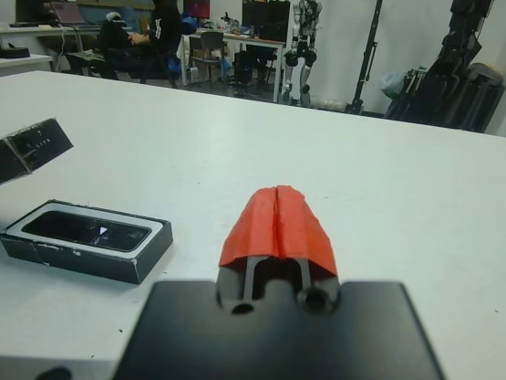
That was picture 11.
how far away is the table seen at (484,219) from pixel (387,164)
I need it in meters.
0.144 m

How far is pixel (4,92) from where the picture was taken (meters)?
0.594 m

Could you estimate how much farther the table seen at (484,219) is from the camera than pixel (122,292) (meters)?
0.099 m

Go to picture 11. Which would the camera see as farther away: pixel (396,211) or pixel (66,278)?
pixel (396,211)

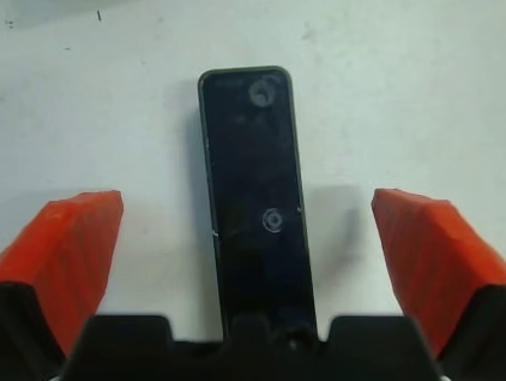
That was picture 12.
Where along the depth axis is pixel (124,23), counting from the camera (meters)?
0.124 m

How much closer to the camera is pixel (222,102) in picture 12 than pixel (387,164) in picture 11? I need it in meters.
0.285 m

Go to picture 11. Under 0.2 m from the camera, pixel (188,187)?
no

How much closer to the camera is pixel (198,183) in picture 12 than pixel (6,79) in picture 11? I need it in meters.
0.565 m

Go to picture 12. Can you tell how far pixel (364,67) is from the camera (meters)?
0.131 m

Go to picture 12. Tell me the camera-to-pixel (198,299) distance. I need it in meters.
0.117 m

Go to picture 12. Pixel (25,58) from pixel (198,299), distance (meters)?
0.097 m

